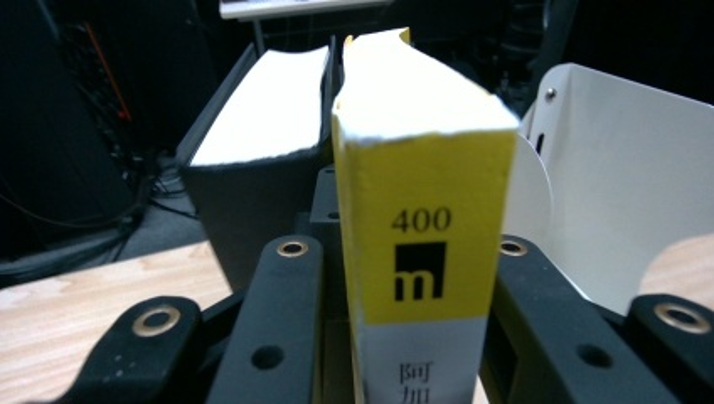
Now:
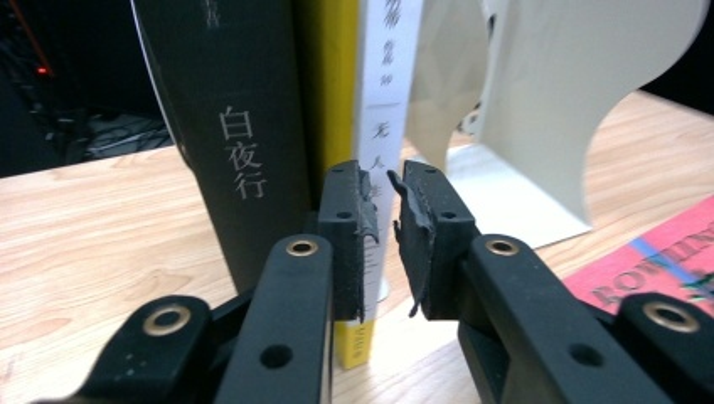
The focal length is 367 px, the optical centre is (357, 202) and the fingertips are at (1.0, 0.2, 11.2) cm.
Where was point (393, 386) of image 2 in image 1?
out of view
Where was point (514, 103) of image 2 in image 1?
[566, 206]
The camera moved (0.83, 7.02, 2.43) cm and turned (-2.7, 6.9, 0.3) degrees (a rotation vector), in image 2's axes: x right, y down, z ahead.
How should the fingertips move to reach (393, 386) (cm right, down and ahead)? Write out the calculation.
Same point in image 1: out of view, so can't triangulate
Estimated depth ≈ 17.8 cm
Right of the camera = (x − centre x) × depth ÷ focal length = (393 − 357) × 17.8 ÷ 367 = 1.7 cm
Down from the camera = (y − centre y) × depth ÷ focal length = (386 − 202) × 17.8 ÷ 367 = 8.9 cm
Offset = (right, down, depth) − fingertips = (1.7, 8.9, 17.8) − (1.0, 0.2, 11.2) = (0.7, 8.7, 6.6) cm
Would closing now pinch that exact spot? no
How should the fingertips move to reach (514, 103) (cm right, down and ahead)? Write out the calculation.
Same point in image 1: (566, 206)
Lens distortion: small
Corrected for the turn = (566, 206) rotated by (2.7, -6.9, -0.3) degrees = (511, 188)
Parallax in y = 188 − 103 = 85 px
Pixels from centre = 188 − 202 = -14 px
Depth = (focal length × move down − pixels from centre × move ahead) ÷ parallax = (367 × 7.02 − (-14) × 2.43) ÷ 85 = (2576.34 − (-34.02)) ÷ 85 = 2610.36 ÷ 85 = 30.7 cm
Right of the camera ≈ 13.3 cm
Down from the camera ≈ -8.3 cm
Offset = (right, down, depth) − fingertips = (13.3, -8.3, 30.7) − (1.0, 0.2, 11.2) = (12.3, -8.5, 19.5) cm
Would closing now pinch that exact spot? no
